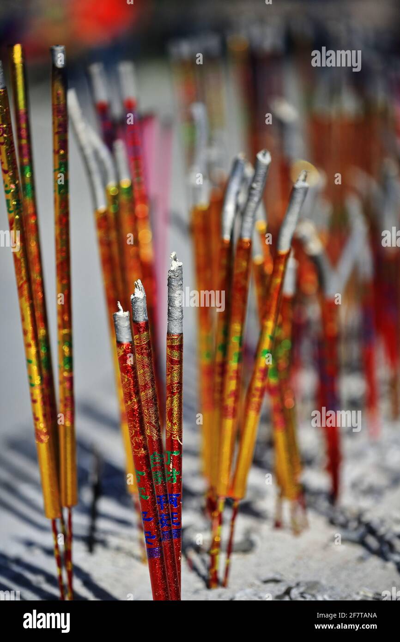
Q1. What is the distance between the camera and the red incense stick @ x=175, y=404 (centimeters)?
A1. 61.6 centimeters.

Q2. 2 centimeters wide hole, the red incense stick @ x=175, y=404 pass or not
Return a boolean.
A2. True

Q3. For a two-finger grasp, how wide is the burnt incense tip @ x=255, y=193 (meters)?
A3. 0.009 meters.

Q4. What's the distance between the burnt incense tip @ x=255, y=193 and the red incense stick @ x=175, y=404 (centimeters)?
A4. 14.3 centimeters.

